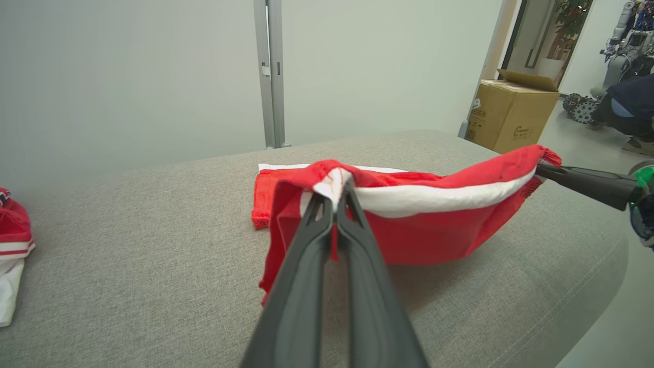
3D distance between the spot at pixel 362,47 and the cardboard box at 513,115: 84 centimeters.
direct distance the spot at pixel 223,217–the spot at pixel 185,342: 15 centimeters.
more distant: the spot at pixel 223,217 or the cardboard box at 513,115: The cardboard box at 513,115.
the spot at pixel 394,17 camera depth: 83 centimeters.
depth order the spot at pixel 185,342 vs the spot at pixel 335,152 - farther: The spot at pixel 335,152.
